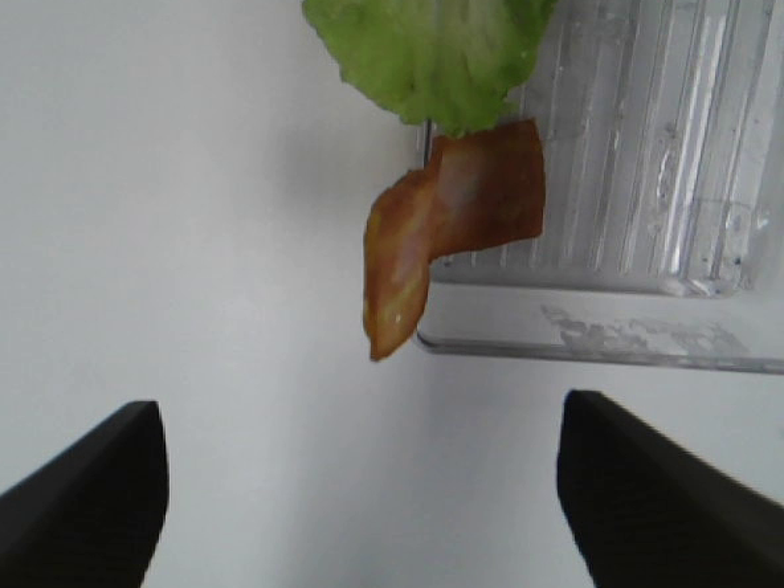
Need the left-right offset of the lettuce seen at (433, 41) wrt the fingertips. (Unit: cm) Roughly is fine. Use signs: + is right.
+2
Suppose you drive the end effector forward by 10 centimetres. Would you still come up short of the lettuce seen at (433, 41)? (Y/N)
N
